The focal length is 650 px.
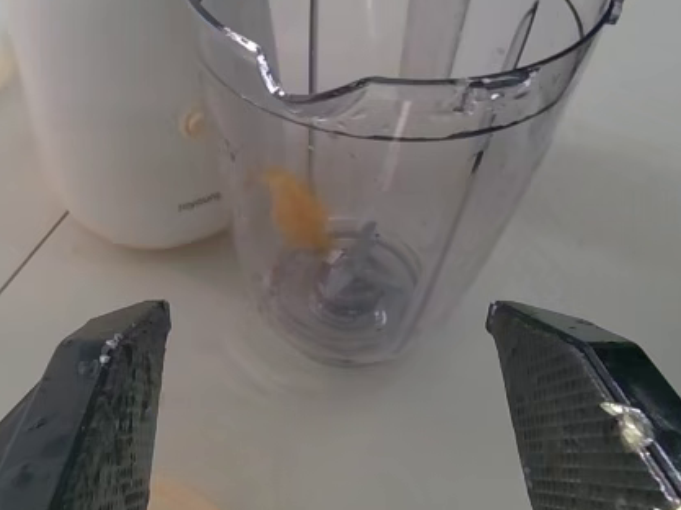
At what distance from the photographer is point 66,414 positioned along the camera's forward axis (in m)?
0.06

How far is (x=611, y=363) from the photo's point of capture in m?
0.07

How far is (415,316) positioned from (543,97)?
13.1 cm

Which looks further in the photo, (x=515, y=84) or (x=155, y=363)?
(x=515, y=84)

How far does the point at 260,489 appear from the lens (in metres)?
0.27

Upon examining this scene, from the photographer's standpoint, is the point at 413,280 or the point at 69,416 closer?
the point at 69,416

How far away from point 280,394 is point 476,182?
155 millimetres

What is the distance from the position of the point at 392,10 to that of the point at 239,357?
172 mm

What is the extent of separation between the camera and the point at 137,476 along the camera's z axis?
78 mm

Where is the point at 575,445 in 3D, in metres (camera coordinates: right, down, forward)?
(0.027, 0.022, 0.077)

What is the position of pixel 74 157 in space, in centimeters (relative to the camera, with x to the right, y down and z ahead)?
(-12.9, -4.7, 30.1)

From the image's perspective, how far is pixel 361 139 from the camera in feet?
0.57

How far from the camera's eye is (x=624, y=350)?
7.7cm

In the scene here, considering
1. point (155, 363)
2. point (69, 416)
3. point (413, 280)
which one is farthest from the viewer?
point (413, 280)

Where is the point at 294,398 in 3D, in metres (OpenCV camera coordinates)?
(-0.022, 0.068, 0.303)

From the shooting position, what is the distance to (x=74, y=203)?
326 millimetres

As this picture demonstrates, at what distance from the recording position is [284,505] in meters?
0.27

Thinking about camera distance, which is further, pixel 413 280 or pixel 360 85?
pixel 413 280

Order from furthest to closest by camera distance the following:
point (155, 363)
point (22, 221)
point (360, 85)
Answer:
point (22, 221) → point (360, 85) → point (155, 363)

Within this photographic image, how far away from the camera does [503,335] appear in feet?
0.33

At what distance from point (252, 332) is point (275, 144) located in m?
0.16

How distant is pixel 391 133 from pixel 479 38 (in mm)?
109
